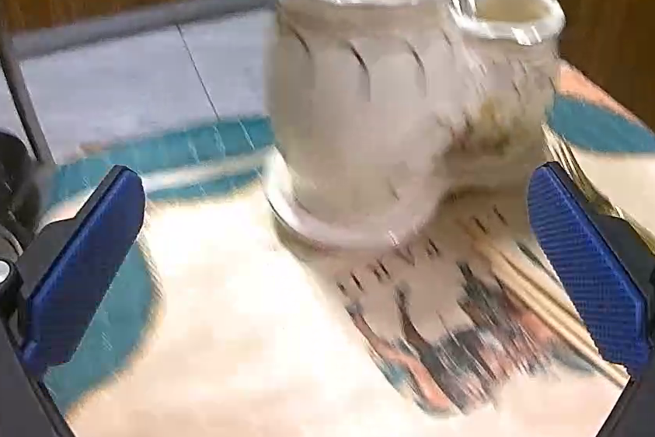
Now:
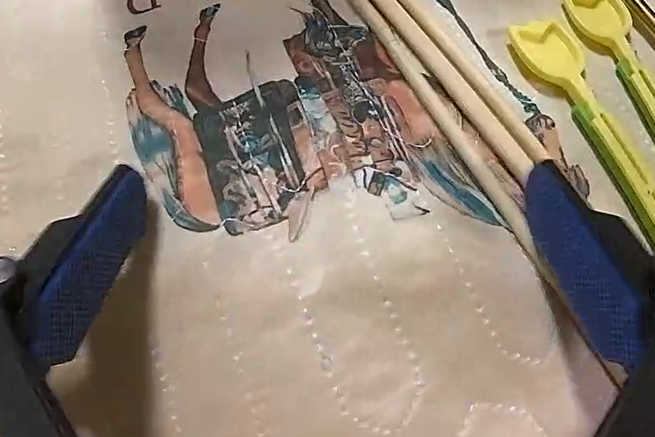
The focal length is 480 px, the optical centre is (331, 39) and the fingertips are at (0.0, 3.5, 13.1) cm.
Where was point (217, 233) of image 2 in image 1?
[455, 414]
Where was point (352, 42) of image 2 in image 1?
[495, 298]
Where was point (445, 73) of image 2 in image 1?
[549, 306]
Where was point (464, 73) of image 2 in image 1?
[559, 304]
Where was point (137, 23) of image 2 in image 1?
[353, 301]
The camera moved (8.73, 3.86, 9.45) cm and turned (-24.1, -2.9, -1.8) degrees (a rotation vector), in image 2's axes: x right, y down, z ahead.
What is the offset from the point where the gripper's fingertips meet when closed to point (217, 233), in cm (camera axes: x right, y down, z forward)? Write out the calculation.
Same point in image 1: (455, 414)
Lens distortion: too large to triangulate
Depth ≈ 11.1 cm
Right of the camera ≈ -2.9 cm
Down from the camera ≈ 4.9 cm
Offset = (right, down, depth) - fingertips = (-2.9, 4.9, 11.1) - (0.0, 3.5, 13.1) = (-2.9, 1.4, -2.0) cm
Between the fingers? maybe
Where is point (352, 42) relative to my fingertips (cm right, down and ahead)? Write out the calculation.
Same point in image 1: (495, 298)
Lens distortion: too large to triangulate
Depth ≈ 15.0 cm
Right of the camera = (x - centre x) · depth / focal length = (352 - 331) · 15.0 / 480 = 0.7 cm
Down from the camera = (y - centre y) · depth / focal length = (42 - 39) · 15.0 / 480 = 0.1 cm
Offset = (right, down, depth) - fingertips = (0.7, 0.1, 15.0) - (0.0, 3.5, 13.1) = (0.7, -3.4, 1.9) cm
Between the fingers? no
